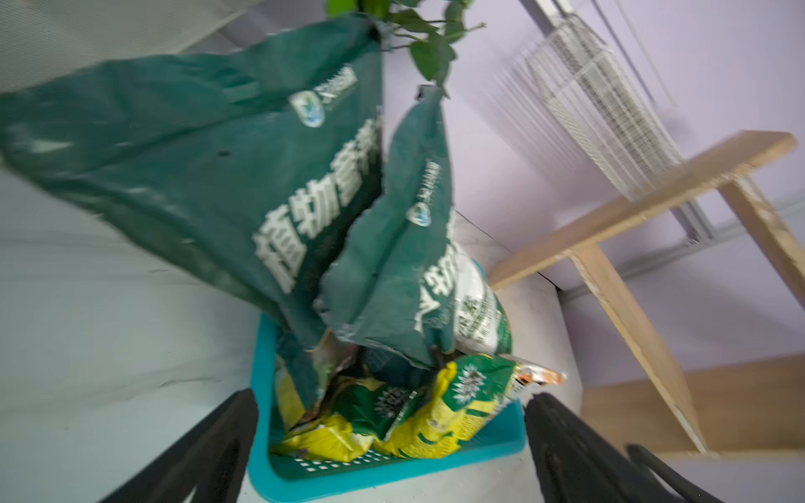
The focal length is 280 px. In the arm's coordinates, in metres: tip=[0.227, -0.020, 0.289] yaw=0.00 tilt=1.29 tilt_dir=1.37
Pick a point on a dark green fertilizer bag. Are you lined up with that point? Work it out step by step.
Dark green fertilizer bag: pixel (384, 302)
Where the gripper would land if lowered straight down: (263, 468)
Error right in the image ≈ 0.012 m
Error up in the image ≈ 0.059 m
Image right, in the arm's axes = (cos(yaw), sin(yaw)) = (cos(0.00), sin(0.00)) = (1.000, 0.000)
Image up, in the arm's axes = (-sin(yaw), cos(yaw)) = (0.000, 1.000)
Move = error right · image right + error up · image up = 0.012 · (1.000, 0.000) + 0.059 · (0.000, 1.000) = (0.012, 0.059) m
Target = tip + move = (0.227, -0.020) + (0.012, 0.059) = (0.239, 0.039) m
Length of the move = √(0.012² + 0.059²) = 0.060 m
Lined up (within 0.02 m)? 0.060 ≥ 0.02, so no
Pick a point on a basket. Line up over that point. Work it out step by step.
Basket: pixel (286, 479)
Where the gripper would land if lowered straight down: (263, 468)
Error right in the image ≈ 0.018 m
Error up in the image ≈ -0.004 m
Image right, in the arm's axes = (cos(yaw), sin(yaw)) = (cos(0.00), sin(0.00)) = (1.000, 0.000)
Image up, in the arm's axes = (-sin(yaw), cos(yaw)) = (0.000, 1.000)
Move = error right · image right + error up · image up = 0.018 · (1.000, 0.000) + (-0.004) · (0.000, 1.000) = (0.018, -0.004) m
Target = tip + move = (0.227, -0.020) + (0.018, -0.004) = (0.245, -0.024) m
Length of the move = √(0.018² + (-0.004)²) = 0.018 m
Lined up already (within 0.02 m)? 0.018 < 0.02, so yes
